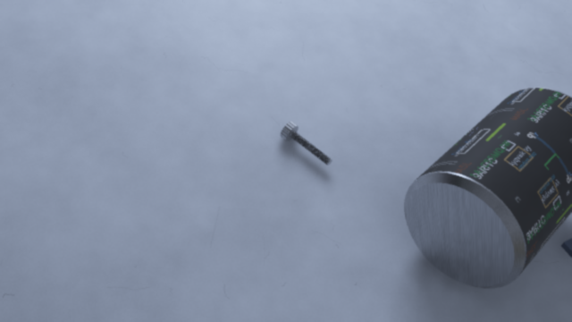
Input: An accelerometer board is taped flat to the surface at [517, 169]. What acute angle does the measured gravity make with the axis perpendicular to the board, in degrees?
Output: roughly 7°
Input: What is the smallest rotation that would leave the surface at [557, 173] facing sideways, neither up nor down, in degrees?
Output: roughly 59°
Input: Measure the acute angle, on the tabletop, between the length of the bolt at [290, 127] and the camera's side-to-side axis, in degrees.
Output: roughly 41°
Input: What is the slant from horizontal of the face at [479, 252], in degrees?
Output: roughly 90°
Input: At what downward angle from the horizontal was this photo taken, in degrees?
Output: roughly 48°
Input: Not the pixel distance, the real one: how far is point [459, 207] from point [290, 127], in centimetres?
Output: roughly 12 centimeters
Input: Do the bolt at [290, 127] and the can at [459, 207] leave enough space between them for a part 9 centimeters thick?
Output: no
